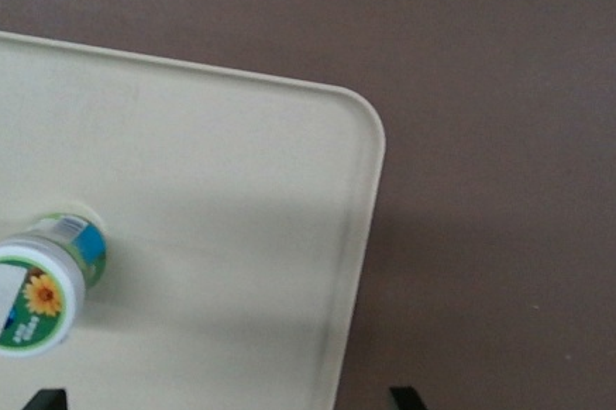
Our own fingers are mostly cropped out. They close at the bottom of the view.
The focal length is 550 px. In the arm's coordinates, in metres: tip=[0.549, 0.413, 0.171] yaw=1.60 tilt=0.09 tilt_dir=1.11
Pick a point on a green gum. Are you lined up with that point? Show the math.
Green gum: pixel (21, 289)
Going straight down, the gripper lands at: (226, 241)
Error right in the picture ≈ -0.093 m
Error up in the picture ≈ 0.002 m
Picture right, in the arm's axes = (cos(yaw), sin(yaw)) = (cos(1.60), sin(1.60)) = (-0.029, 1.000)
Picture up, in the arm's axes = (-sin(yaw), cos(yaw)) = (-1.000, -0.029)
Move = error right × picture right + error up × picture up = -0.093 × (-0.029, 1.000) + 0.002 × (-1.000, -0.029) = (0.001, -0.093) m
New position = tip + move = (0.549, 0.413) + (0.001, -0.093) = (0.550, 0.320) m
Distance to move = √(0.001² + (-0.093)²) = 0.093 m
Lined up (within 0.02 m)? 0.093 ≥ 0.02, so no
